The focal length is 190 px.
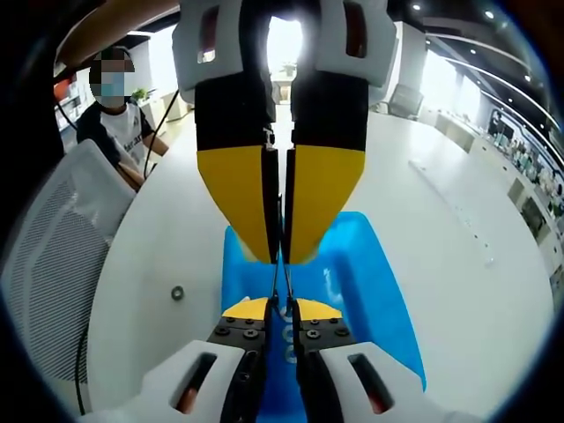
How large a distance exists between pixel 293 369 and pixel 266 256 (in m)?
0.111

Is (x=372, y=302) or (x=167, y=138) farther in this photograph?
(x=167, y=138)

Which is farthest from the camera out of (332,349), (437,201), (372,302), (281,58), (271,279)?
(281,58)

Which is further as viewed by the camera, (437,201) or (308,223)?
(437,201)

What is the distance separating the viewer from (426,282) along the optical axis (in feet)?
0.510

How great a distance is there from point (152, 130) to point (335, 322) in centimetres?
98.2

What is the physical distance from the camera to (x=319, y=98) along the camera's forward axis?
0.043 metres

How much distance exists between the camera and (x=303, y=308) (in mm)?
91

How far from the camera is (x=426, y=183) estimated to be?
0.290 m

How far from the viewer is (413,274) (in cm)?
16.5

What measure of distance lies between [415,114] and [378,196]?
2347 millimetres

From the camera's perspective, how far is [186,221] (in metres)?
0.219

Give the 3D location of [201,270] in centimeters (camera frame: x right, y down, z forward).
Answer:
(-8.5, 5.6, 17.3)

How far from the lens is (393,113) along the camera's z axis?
71.49 inches

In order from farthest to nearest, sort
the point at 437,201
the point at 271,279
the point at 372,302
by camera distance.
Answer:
the point at 437,201 → the point at 271,279 → the point at 372,302

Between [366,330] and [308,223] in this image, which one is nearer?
[308,223]

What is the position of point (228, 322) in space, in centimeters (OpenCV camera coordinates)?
(-2.6, 5.0, 7.4)

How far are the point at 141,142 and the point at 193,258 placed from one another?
0.800m

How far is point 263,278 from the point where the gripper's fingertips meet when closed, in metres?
0.047

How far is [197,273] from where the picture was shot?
169mm

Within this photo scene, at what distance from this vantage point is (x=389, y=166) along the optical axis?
321 millimetres

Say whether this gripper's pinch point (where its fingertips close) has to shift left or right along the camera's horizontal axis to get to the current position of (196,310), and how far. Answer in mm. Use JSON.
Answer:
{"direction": "left", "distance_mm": 84}

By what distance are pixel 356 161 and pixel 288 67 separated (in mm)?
3312

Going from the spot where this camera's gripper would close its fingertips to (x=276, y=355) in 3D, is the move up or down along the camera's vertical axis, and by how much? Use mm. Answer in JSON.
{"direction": "down", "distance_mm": 49}

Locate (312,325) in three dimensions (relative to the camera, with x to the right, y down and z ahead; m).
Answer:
(0.013, 0.051, 0.075)

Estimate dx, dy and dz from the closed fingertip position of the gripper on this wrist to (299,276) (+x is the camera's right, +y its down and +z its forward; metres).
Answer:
(0.010, -0.005, 0.043)

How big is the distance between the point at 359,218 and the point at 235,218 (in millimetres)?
125
